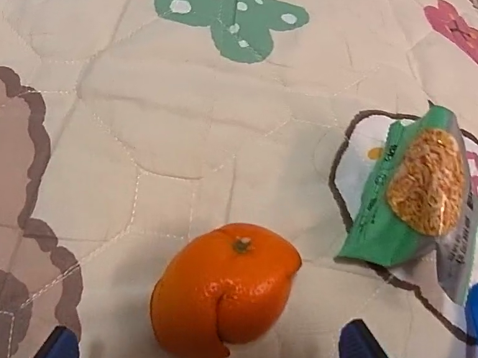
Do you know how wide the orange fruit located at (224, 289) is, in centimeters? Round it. It's about 4 centimeters across.
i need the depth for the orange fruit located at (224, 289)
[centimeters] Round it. Depth: 13 centimeters.
